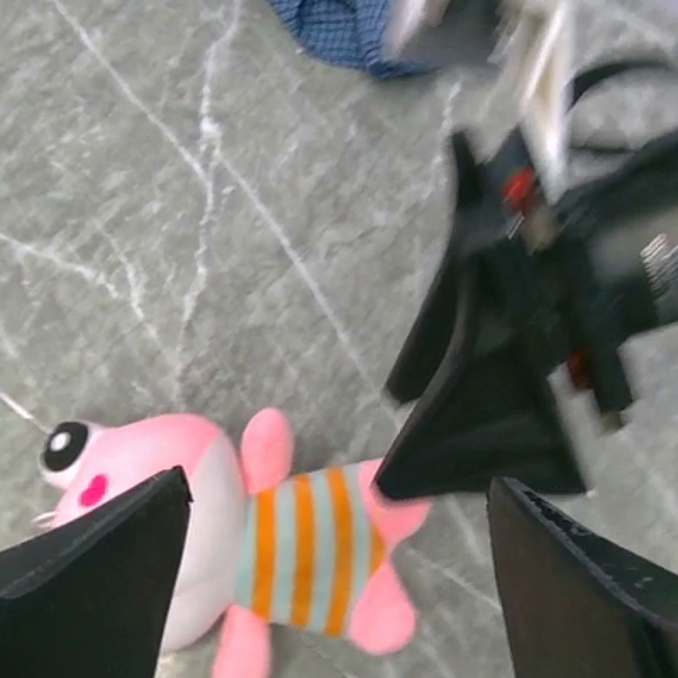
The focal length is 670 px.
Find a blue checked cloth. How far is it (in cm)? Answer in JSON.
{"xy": [338, 33], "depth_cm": 49.7}
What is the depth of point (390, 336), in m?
0.434
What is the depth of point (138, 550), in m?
0.119
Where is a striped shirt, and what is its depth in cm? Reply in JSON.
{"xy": [316, 550], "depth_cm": 31.5}
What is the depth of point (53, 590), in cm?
8.8
